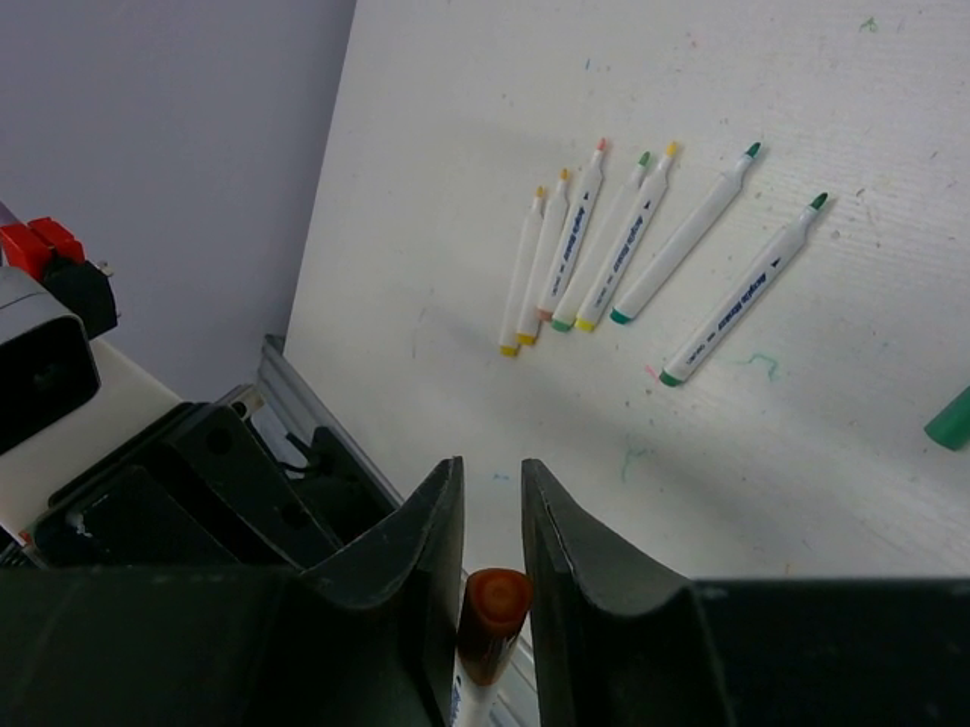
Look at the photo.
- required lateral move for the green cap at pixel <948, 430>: Right
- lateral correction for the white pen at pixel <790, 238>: Right
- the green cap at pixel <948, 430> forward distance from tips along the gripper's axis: 0.039 m
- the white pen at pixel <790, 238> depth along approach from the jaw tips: 0.130 m
